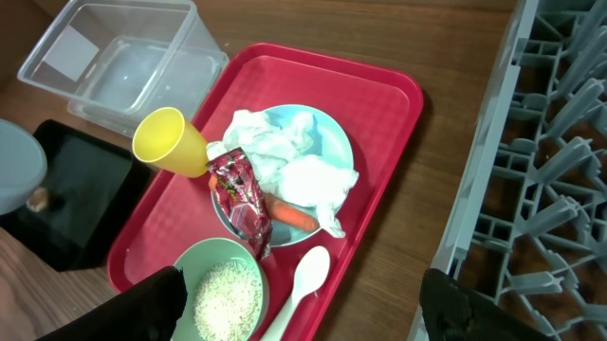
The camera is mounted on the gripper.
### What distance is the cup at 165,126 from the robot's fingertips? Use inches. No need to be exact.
Roughly 14 inches

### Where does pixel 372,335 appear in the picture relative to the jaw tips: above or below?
Below

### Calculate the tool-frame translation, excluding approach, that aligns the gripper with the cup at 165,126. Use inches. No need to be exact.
Left by 7 inches, down by 2 inches

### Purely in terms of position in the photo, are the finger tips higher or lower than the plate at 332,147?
Lower

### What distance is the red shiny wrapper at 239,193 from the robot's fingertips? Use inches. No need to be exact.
Roughly 11 inches

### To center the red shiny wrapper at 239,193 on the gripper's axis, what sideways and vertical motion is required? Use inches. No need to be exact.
Left by 3 inches, down by 4 inches

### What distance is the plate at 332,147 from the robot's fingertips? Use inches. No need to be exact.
Roughly 11 inches

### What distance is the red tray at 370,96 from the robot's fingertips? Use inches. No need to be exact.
Roughly 13 inches

